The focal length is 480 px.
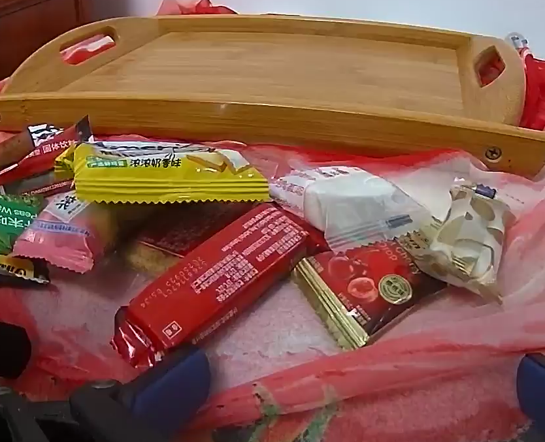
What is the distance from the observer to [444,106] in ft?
0.944

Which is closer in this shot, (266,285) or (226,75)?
(266,285)

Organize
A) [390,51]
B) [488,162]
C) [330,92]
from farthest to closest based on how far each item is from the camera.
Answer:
[390,51] → [330,92] → [488,162]

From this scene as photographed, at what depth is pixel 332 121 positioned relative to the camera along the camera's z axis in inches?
9.37

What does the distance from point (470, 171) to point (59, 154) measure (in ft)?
0.632

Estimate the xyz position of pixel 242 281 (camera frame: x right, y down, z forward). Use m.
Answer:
(-0.010, 0.021, 0.168)

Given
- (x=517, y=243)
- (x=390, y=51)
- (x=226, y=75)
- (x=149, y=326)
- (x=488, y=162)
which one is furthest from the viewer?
(x=390, y=51)

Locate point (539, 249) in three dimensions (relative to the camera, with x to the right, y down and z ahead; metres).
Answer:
(0.108, 0.011, 0.177)

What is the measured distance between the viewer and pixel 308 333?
16.2 cm

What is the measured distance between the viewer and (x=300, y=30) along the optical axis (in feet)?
1.511

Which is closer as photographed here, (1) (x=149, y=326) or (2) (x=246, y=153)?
(1) (x=149, y=326)

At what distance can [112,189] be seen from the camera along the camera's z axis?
0.160 metres

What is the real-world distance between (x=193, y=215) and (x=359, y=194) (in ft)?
0.234

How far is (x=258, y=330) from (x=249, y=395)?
28 mm

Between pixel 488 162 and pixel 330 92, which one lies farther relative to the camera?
pixel 330 92

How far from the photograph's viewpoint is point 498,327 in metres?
0.142

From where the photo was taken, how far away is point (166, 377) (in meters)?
0.105

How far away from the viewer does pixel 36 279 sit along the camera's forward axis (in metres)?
0.184

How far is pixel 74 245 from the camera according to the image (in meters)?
0.172

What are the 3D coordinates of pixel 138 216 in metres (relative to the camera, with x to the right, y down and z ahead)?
(-0.057, -0.002, 0.201)

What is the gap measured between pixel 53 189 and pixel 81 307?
86 millimetres

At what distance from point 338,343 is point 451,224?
0.062m

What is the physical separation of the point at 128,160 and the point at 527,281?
0.153m
